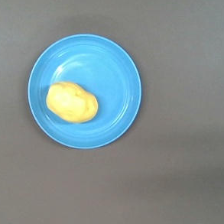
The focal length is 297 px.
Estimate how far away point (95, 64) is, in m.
0.529
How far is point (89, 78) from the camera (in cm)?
53.5
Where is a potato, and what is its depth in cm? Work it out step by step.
Location: (71, 102)
Endpoints: (48, 91), (95, 114)
Apparent size = √((95 − 48)² + (114 − 91)²) = 52 px
Physical size ≈ 8.9 cm
Depth = focal length × physical size ÷ apparent size = 297 × 8.9 ÷ 52 = 50.8 cm
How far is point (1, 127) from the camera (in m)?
0.562
